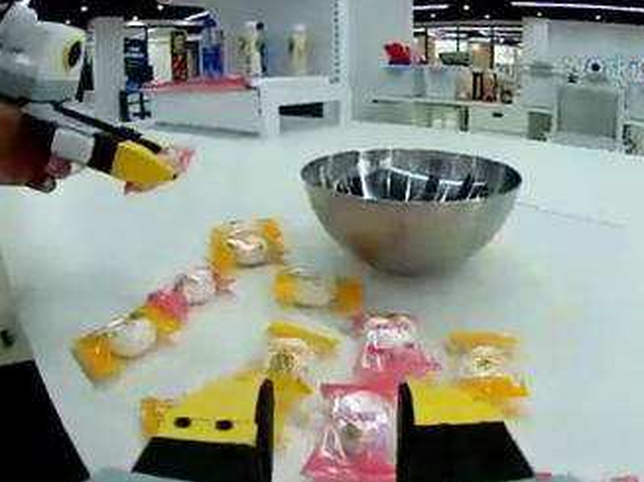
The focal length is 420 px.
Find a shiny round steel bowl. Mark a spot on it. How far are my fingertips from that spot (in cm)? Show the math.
Where the fingertips would meet: pixel (368, 352), depth ≈ 12.8 cm
Shiny round steel bowl: pixel (414, 211), depth ≈ 28.6 cm
Ahead = object depth − fingertip depth = 28.6 − 12.8 = 15.8 cm
Right of the fingertips ≈ 4.5 cm
Down from the fingertips ≈ -3.6 cm
Total distance = √(ahead² + right² + down²) = √(15.8² + 4.5² + (-3.6)²) = 16.8 cm
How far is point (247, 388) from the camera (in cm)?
9.4
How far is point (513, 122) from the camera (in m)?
2.34
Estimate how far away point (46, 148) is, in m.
0.26
